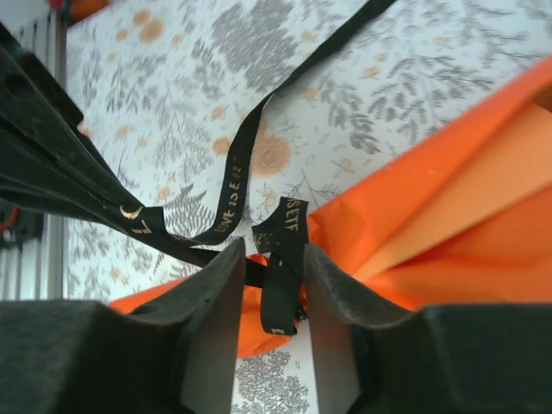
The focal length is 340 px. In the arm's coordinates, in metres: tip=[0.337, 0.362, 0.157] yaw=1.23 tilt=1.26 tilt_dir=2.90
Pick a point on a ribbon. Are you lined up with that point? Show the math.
Ribbon: at (280, 297)
Where the gripper would land, going straight down: (329, 291)
Error right in the image ≈ -0.018 m
Error up in the image ≈ -0.013 m
Image right, in the arm's axes = (cos(yaw), sin(yaw)) = (cos(1.23), sin(1.23)) = (0.334, 0.942)
Image up, in the arm's axes = (-sin(yaw), cos(yaw)) = (-0.942, 0.334)
Move = error right · image right + error up · image up = -0.018 · (0.334, 0.942) + (-0.013) · (-0.942, 0.334) = (0.006, -0.021) m
New position = tip + move = (0.337, 0.362) + (0.006, -0.021) = (0.343, 0.341) m
Length of the move = √(0.006² + (-0.021)²) = 0.022 m
Lined up (within 0.02 m)? 0.022 ≥ 0.02, so no
